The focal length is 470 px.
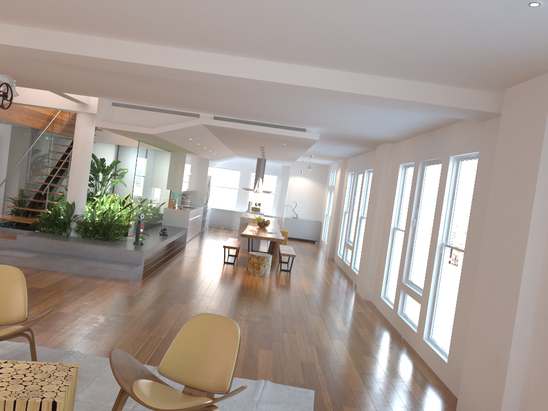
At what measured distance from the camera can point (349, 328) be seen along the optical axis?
6.25 meters

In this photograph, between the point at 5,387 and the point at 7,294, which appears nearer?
the point at 5,387

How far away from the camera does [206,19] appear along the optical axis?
3.26m

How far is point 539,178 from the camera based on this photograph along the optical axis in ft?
11.0

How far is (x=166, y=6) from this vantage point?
311 centimetres

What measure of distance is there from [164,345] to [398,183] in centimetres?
444

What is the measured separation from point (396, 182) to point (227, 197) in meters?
10.5

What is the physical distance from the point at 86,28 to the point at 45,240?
494cm

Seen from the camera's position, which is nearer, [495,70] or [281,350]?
[495,70]

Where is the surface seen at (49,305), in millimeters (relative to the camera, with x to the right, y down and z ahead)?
(-2612, 1167, 5522)

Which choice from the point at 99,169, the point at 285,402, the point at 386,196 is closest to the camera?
the point at 285,402

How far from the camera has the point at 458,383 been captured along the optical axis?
14.6 feet

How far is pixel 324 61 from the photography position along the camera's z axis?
3.91 meters

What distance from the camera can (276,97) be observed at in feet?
17.2

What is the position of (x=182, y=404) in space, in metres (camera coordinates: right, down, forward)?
(-0.53, 1.16, 2.78)

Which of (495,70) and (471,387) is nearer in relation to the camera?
(495,70)

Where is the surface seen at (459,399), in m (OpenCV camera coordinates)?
(1.60, 1.67, 4.09)

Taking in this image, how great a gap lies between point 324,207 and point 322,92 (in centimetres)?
1206

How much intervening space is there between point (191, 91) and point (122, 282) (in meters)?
3.18

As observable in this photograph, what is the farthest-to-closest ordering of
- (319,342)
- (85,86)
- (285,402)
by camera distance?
(85,86) > (319,342) > (285,402)

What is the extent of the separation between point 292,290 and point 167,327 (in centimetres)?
318

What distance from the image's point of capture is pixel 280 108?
19.5 feet

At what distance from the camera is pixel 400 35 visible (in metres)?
3.06
